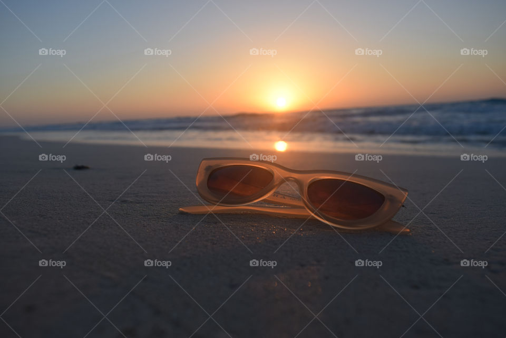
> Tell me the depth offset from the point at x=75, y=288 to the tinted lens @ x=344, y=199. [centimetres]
8.2
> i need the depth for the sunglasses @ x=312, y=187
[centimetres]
29.7
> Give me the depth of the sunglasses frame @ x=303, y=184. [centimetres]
30.0
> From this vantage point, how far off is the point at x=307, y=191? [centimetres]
29.6
